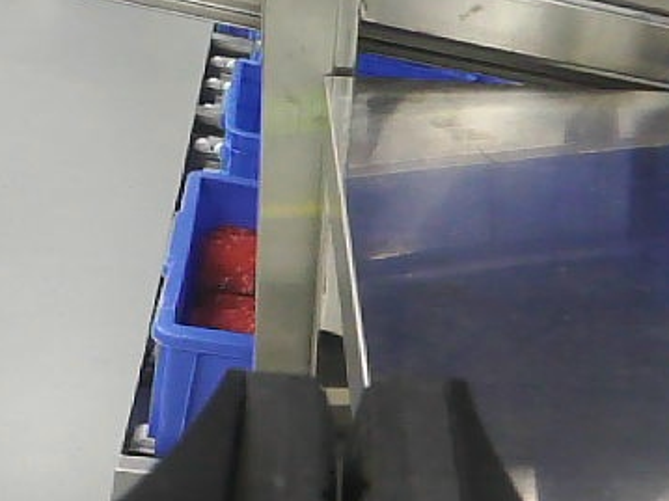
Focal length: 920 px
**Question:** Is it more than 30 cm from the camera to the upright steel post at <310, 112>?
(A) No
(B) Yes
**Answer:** B

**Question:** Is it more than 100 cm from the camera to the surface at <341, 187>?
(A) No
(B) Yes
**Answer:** A

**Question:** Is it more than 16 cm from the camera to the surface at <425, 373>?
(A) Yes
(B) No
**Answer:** A

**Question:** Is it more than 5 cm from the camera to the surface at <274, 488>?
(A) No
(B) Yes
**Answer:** B

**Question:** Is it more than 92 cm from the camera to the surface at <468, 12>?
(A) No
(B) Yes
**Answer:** A

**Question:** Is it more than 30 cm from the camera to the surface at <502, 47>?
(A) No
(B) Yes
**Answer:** B

